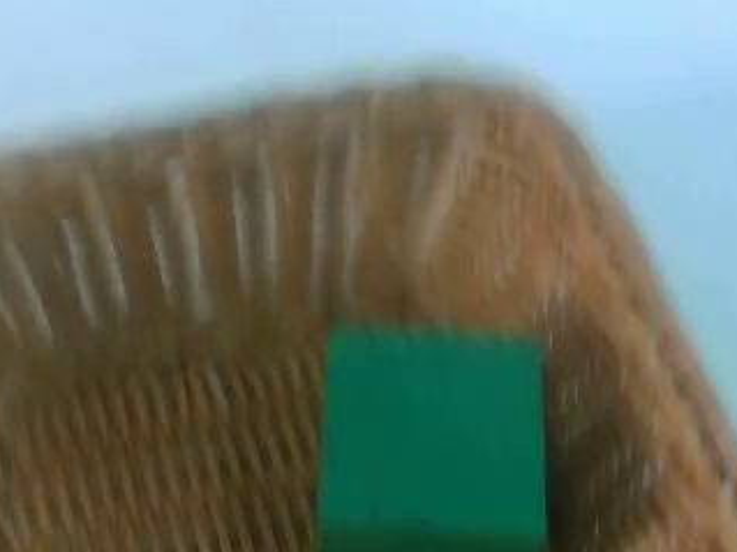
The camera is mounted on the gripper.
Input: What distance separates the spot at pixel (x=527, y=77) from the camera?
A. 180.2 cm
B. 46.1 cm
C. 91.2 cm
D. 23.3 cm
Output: B
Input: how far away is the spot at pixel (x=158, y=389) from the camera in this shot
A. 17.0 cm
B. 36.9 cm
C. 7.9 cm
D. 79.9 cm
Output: B
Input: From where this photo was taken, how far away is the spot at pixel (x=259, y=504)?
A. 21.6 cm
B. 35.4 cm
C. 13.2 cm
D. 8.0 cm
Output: B
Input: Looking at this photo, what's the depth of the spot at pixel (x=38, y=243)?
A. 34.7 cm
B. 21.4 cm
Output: A
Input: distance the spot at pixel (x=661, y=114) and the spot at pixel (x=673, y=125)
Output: 0.5 cm
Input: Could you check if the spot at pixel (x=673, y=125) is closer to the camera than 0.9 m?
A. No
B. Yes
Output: B
